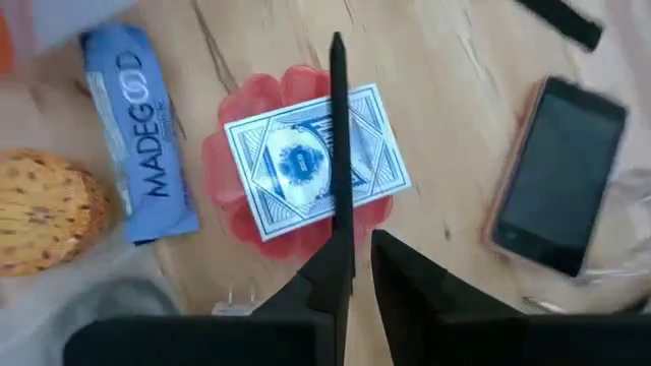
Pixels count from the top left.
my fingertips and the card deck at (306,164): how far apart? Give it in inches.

approx. 3.2 inches

